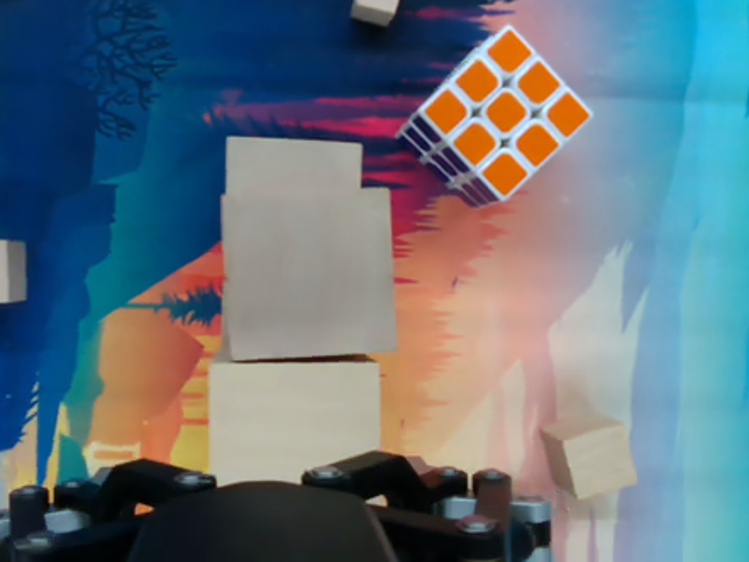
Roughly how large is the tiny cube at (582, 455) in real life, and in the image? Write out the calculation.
Real span ~ 3.7 cm
Endpoints: (549, 464), (627, 445)
Apparent span = sqrt((627 - 549)**2 + (464 - 445)**2) = 80 px
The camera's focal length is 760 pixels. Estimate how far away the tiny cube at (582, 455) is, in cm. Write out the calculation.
Distance from the camera = focal length * real span / apparent span = 760 * 3.7 / 80 = 35.1 cm
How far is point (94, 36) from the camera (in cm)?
38.3
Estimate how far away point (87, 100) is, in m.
0.384
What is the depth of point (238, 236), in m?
0.267
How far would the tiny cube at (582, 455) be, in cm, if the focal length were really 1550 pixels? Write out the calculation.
Distance from the camera = focal length * real span / apparent span = 1550 * 3.7 / 80 = 71.7 cm
